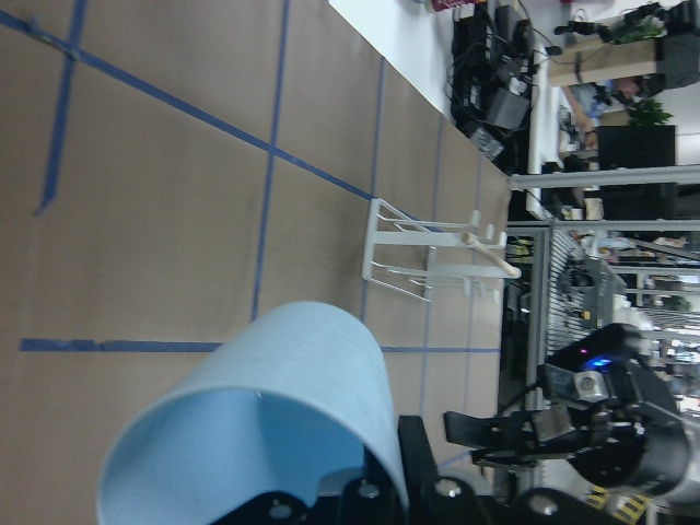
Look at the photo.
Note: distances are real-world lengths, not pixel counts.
Measured point to point, the spot at pixel (115,66) and the spot at pixel (44,298) are 22.0cm apart.
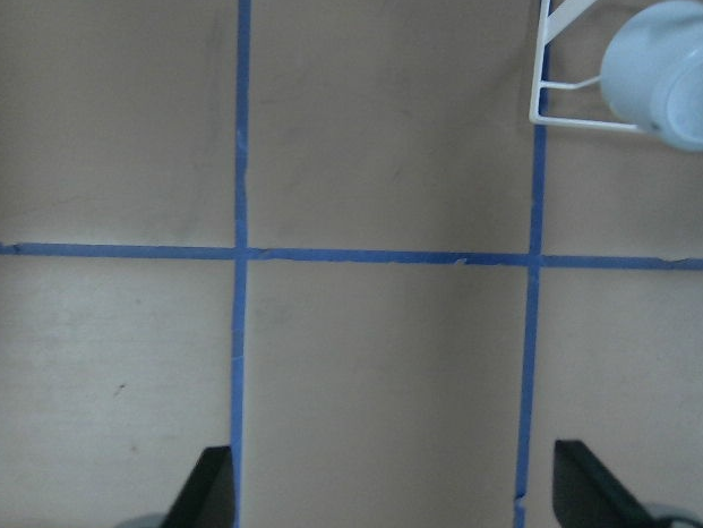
Measured point to point, the spot at pixel (103,113) and the spot at pixel (63,432) are 25.8cm apart.
